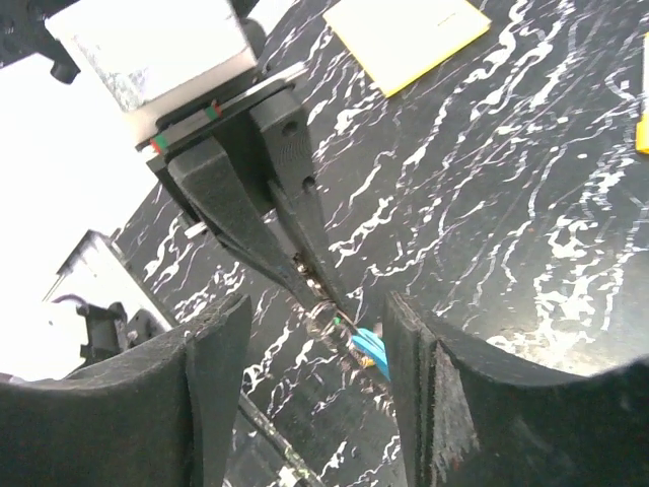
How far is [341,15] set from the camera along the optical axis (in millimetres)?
608

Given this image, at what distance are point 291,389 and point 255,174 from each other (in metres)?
0.303

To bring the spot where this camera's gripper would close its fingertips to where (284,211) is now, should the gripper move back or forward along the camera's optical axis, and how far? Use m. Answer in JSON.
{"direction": "forward", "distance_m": 0.056}

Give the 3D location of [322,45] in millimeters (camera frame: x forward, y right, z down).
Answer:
(618, -3, -315)

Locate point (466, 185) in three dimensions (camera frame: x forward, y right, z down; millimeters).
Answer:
(434, 154, -68)

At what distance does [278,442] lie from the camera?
41.9 centimetres

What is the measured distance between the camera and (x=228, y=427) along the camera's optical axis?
13.6 cm

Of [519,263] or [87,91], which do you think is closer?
[519,263]

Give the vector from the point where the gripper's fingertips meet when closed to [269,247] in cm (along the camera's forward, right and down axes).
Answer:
(4.4, -1.9, -1.7)

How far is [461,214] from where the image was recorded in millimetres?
424

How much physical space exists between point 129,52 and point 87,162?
61.8 centimetres

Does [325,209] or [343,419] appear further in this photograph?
[325,209]

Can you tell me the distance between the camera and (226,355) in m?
0.125

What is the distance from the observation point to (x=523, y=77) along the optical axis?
0.452m

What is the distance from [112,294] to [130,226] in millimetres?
116

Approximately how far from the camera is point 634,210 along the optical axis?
356 millimetres

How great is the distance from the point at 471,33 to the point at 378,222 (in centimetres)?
26.8

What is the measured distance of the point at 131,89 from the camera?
0.113 m

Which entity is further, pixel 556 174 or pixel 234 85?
pixel 556 174

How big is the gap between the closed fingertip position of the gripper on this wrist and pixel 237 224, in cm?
5.1

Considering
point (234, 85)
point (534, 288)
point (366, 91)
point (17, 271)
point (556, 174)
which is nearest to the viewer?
point (234, 85)

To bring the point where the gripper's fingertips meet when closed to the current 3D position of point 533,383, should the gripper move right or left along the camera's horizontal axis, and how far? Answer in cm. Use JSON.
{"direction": "right", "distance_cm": 4.0}

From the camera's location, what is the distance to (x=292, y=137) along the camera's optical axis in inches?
6.72

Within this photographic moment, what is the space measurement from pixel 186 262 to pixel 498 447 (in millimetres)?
555

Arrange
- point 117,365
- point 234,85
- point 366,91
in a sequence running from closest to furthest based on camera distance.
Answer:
point 117,365 < point 234,85 < point 366,91

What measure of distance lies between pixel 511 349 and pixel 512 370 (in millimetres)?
323

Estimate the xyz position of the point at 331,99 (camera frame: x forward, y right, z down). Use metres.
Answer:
(0.567, 0.008, -0.210)
